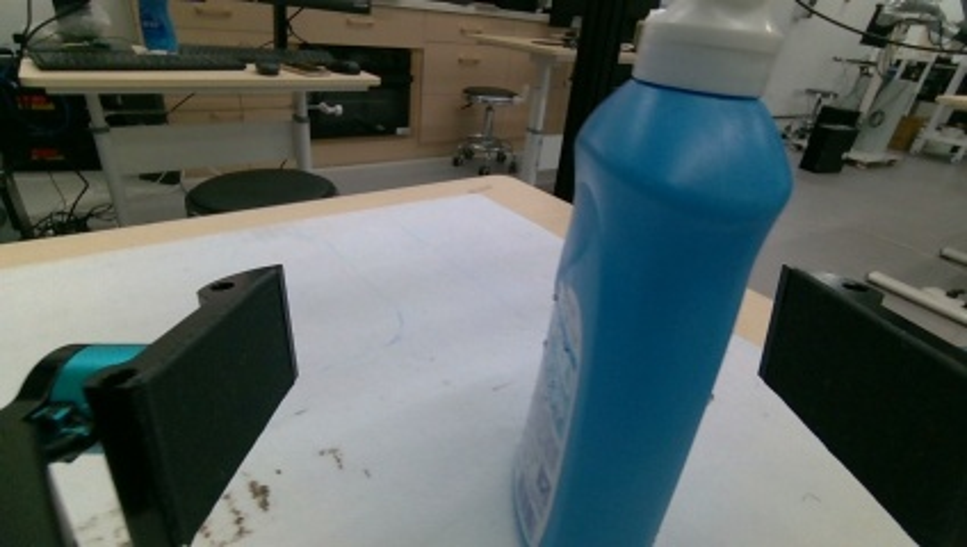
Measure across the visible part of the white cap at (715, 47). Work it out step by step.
Physical span ≈ 3.2 cm
Endpoints: (637, 47), (778, 47)
Span in pixels = 778 - 637 = 141 px
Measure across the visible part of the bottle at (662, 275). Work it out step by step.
Physical span ≈ 5.2 cm
Endpoints: (561, 256), (743, 291)
Span in pixels = √((743 - 561)² + (291 - 256)²) = 185 px
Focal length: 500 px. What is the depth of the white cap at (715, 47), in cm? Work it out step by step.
Distance = focal length × physical span / span in pixels = 500 × 3.2 / 141 = 11.3 cm
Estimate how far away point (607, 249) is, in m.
0.124
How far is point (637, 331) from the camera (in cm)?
12.5
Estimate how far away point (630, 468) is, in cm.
14.2
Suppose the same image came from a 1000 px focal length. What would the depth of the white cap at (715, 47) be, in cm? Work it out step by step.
Distance = focal length × physical span / span in pixels = 1000 × 3.2 / 141 = 22.7 cm
